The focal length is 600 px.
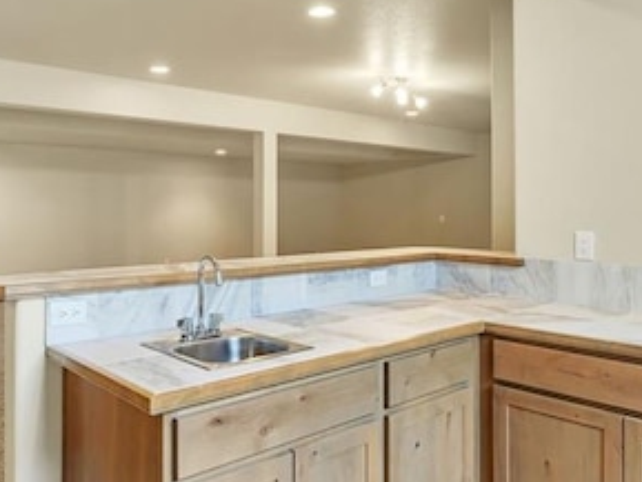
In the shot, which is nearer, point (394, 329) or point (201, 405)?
point (201, 405)

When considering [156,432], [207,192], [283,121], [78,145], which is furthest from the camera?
[207,192]

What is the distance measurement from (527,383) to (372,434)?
671 millimetres

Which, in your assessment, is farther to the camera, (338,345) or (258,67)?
(258,67)

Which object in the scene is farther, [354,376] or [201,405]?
[354,376]

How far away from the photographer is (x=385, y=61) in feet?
16.8

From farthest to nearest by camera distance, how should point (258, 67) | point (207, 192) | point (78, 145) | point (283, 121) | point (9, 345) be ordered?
point (207, 192) > point (78, 145) > point (283, 121) > point (258, 67) > point (9, 345)

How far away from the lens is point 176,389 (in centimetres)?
136

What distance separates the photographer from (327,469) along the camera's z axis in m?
1.74

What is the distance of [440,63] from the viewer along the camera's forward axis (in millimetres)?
5254

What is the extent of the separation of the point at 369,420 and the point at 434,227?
31.7 ft

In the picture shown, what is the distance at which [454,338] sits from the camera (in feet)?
7.20

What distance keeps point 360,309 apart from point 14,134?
645cm

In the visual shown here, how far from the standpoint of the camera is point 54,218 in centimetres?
853

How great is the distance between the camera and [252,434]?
1.54 meters

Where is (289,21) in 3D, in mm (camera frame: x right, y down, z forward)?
(-235, -1487, 4003)

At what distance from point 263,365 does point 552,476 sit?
1.20 metres

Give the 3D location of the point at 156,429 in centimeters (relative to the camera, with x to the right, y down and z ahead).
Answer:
(-39, 44, 136)

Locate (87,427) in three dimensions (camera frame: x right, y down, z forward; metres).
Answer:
(-0.65, 0.52, 1.61)

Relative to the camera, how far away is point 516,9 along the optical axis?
2893mm

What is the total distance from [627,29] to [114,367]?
2373mm

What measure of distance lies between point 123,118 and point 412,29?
2.87 m

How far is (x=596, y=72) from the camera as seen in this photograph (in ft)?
8.73
